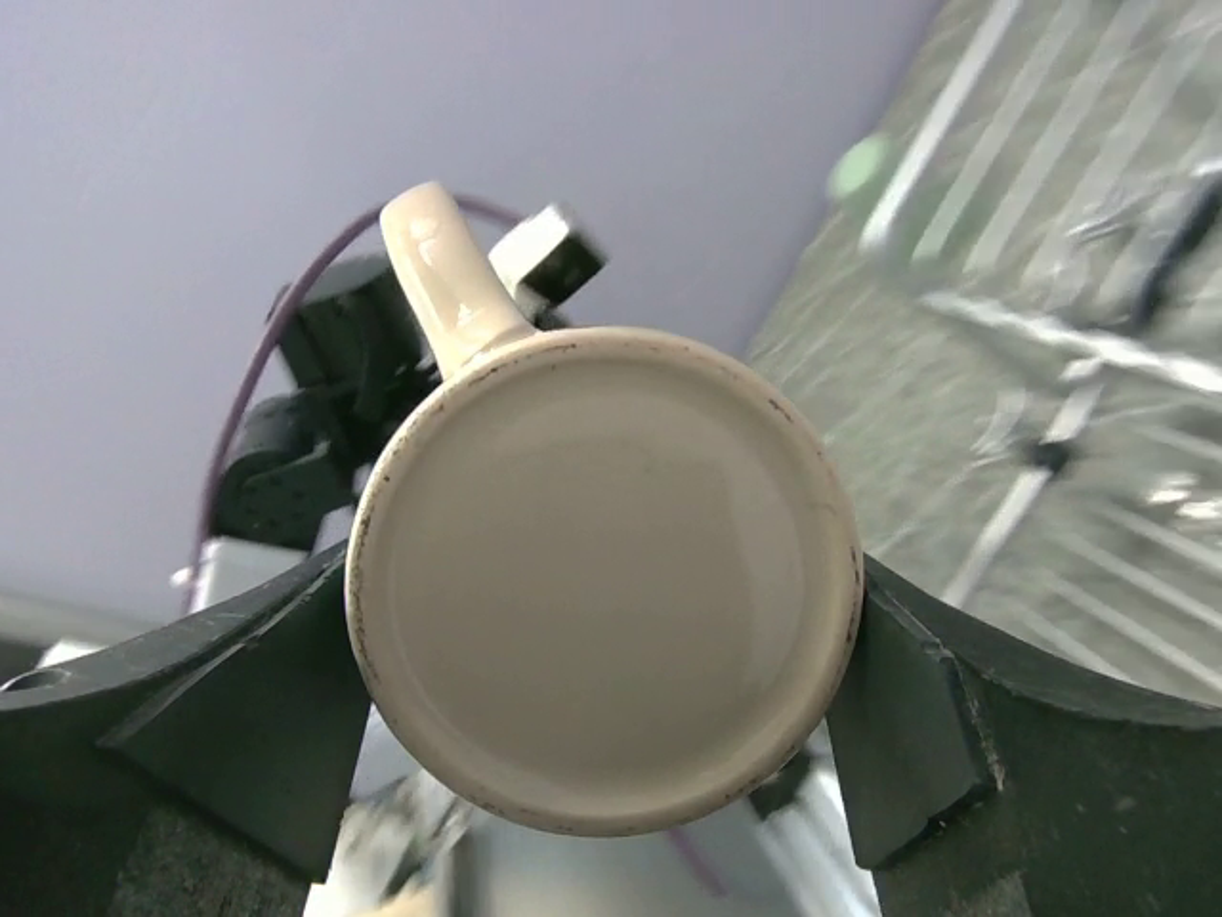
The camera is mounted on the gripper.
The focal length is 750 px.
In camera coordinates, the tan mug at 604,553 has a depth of 10.5 cm.
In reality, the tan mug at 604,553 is 6.9 cm wide.
